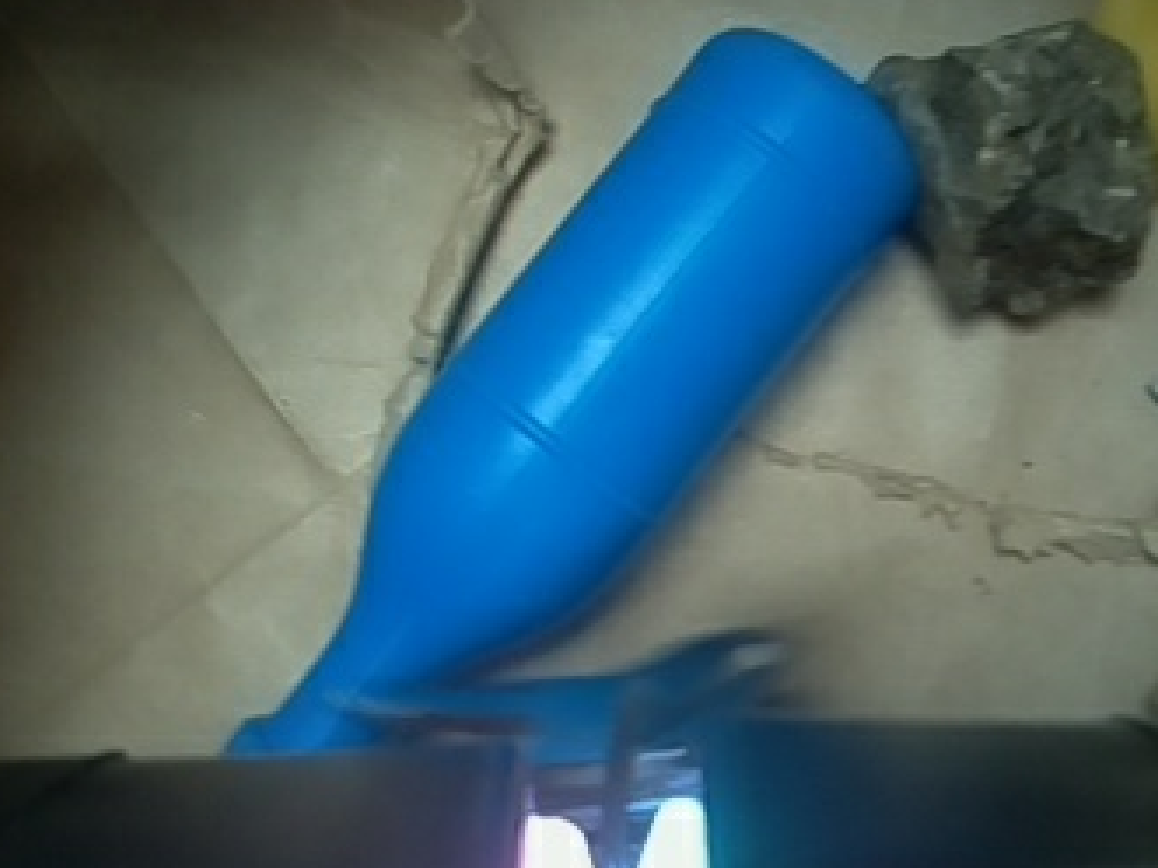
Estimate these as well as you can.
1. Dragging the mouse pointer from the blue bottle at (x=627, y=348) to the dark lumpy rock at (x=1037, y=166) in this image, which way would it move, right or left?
Right.
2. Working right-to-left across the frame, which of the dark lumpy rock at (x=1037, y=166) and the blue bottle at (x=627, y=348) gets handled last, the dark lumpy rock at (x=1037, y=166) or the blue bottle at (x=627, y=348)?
The blue bottle.
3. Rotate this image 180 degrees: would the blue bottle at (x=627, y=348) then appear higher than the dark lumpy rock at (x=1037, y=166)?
Yes.
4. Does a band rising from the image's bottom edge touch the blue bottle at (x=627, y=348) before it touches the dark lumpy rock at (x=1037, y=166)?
Yes.
